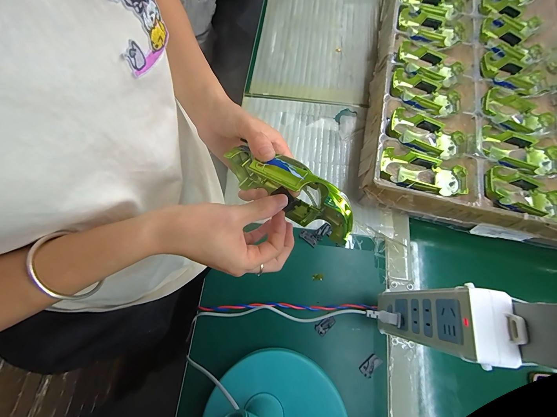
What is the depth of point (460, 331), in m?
0.245
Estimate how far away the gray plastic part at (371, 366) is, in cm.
38.0
